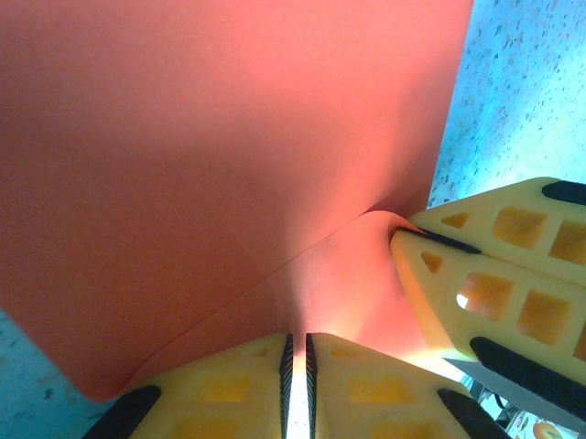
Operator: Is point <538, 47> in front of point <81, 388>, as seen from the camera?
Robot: No
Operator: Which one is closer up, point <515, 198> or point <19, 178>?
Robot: That would be point <19, 178>.
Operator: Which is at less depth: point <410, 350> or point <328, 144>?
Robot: Point <328, 144> is the nearer one.
